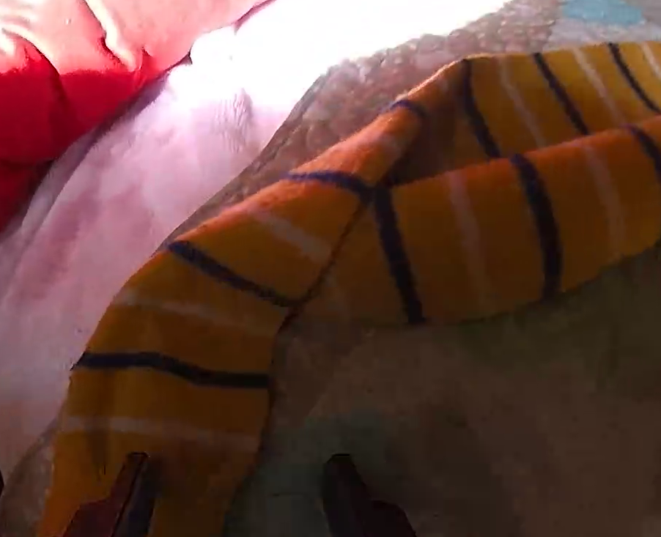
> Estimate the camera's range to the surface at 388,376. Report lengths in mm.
122 mm
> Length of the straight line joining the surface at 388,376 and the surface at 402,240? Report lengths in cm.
3.7 cm
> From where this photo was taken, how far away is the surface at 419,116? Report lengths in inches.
5.4 in
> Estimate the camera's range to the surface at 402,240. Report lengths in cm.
11.5 cm
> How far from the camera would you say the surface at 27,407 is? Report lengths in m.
0.158 m
